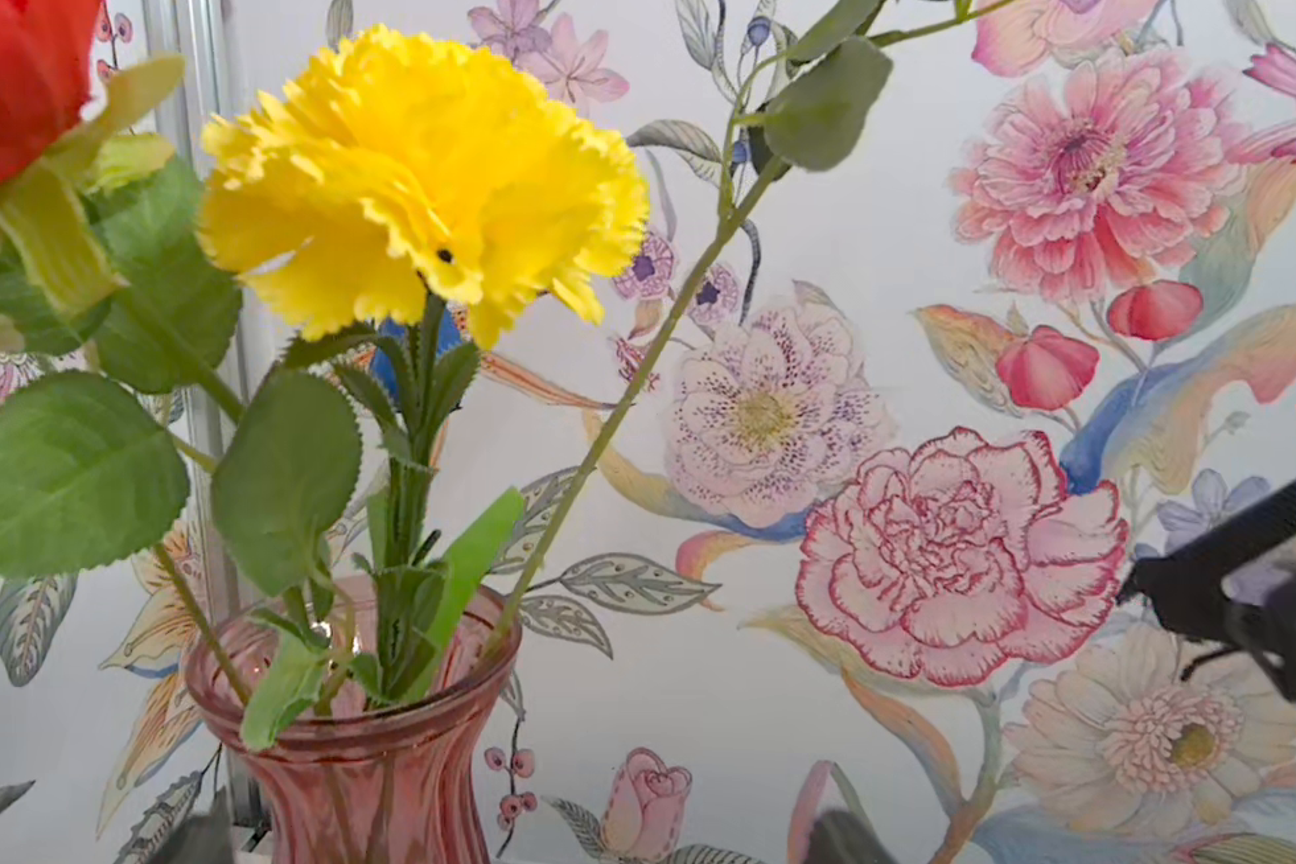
Q1. How about the ruffled yellow flower, does it exceed 20 cm across? Yes or no?
A1. no

